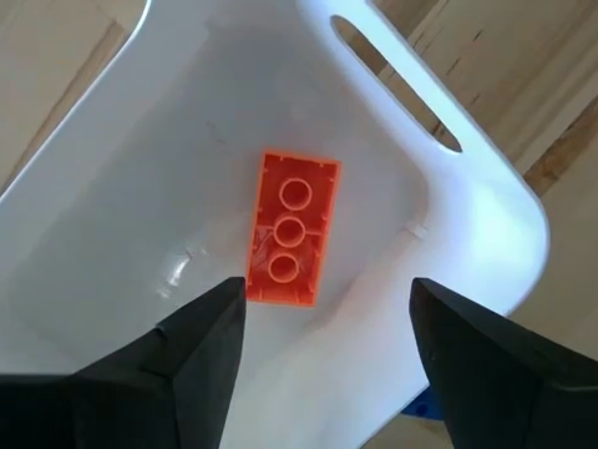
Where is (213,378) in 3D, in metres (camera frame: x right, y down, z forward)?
(-0.017, 0.030, 0.078)

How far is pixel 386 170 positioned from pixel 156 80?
0.11 m

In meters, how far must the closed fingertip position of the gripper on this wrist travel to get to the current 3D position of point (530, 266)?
0.06

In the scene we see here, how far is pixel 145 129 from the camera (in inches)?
6.77

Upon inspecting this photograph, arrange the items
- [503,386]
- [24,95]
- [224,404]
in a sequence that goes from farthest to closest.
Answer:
[24,95], [224,404], [503,386]

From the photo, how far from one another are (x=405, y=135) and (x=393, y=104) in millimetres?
20

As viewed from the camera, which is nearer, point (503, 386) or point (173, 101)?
point (503, 386)

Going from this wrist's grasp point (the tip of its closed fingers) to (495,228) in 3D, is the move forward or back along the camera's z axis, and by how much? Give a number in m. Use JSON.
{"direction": "forward", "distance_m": 0.030}

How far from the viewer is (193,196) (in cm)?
18.1

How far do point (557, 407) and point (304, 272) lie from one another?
12.0cm

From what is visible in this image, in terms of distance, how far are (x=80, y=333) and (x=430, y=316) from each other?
6.78 inches

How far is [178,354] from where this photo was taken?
0.07 meters

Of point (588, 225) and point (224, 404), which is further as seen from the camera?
point (588, 225)

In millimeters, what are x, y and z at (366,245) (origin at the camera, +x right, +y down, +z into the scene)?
(32, 10, 193)

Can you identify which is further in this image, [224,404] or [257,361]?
[257,361]

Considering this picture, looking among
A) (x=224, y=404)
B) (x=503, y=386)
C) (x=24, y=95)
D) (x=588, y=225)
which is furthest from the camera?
(x=588, y=225)

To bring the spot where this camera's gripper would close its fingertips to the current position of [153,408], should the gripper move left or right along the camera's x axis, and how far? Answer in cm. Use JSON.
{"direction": "left", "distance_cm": 2.9}

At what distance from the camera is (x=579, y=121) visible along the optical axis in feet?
0.62

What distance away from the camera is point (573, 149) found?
192 millimetres

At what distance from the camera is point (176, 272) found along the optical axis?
19.0 centimetres

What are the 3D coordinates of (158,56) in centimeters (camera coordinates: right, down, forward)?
(-5.7, -6.9, 16.5)

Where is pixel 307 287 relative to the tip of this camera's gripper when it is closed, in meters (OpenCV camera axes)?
(-0.006, 0.007, 0.063)

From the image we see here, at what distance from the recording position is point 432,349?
0.09m

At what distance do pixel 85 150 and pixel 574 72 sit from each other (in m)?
0.22

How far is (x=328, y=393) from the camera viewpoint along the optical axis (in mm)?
167

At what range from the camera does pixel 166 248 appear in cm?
18.7
